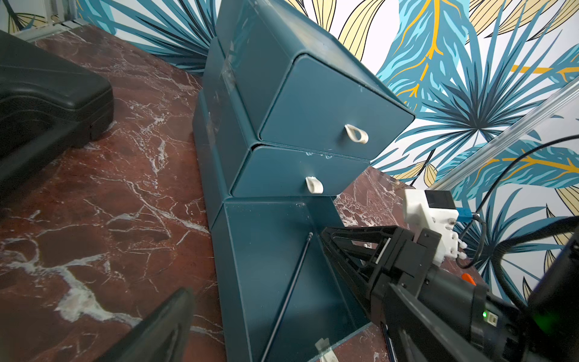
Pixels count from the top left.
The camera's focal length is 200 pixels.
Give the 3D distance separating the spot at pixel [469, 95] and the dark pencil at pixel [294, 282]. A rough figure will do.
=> About 72 centimeters, straight-line.
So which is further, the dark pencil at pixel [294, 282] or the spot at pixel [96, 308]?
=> Probably the dark pencil at pixel [294, 282].
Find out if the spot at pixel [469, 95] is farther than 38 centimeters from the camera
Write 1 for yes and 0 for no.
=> 1
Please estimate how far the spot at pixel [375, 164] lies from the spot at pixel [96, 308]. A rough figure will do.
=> Estimated: 77 centimeters.
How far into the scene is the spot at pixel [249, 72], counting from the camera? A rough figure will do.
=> Roughly 18 centimeters.
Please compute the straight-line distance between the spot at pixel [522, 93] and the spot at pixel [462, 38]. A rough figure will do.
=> 30 centimeters or so.
